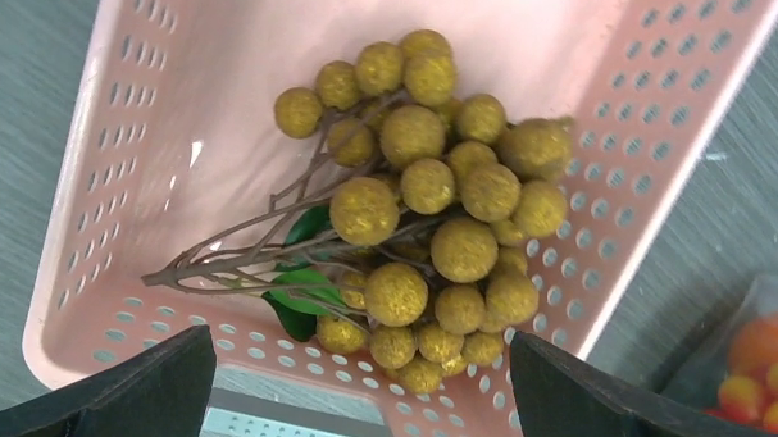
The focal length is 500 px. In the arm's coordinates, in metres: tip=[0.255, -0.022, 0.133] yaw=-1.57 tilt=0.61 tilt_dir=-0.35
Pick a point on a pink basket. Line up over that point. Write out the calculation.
Pink basket: pixel (178, 153)
Where the gripper would land: (319, 264)
Gap right in the picture ≈ -0.060 m
Gap up in the picture ≈ 0.047 m
Picture right, in the arm's axes = (cos(yaw), sin(yaw)) = (cos(-1.57), sin(-1.57)) = (0.001, -1.000)
Picture up, in the arm's axes = (-sin(yaw), cos(yaw)) = (1.000, 0.001)
Move = gap right × picture right + gap up × picture up = -0.060 × (0.001, -1.000) + 0.047 × (1.000, 0.001) = (0.047, 0.060) m
Target = tip + move = (0.255, -0.022) + (0.047, 0.060) = (0.302, 0.038) m
Length of the move = √(0.047² + 0.060²) = 0.076 m
Lined up before the move (within 0.02 m)? 0.076 ≥ 0.02, so no
